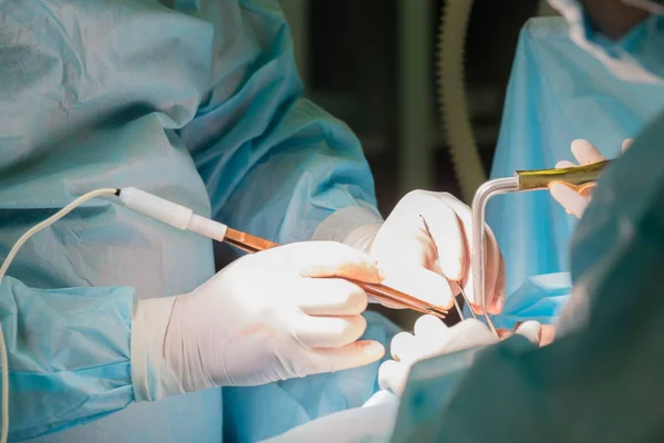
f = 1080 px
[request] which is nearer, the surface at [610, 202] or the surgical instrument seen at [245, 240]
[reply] the surface at [610, 202]
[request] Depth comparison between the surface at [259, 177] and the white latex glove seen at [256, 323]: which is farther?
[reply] the surface at [259, 177]
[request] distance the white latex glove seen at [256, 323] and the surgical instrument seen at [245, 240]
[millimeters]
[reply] 74 mm
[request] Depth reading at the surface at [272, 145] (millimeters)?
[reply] 911 mm
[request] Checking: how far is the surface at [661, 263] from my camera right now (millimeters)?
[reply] 466 mm
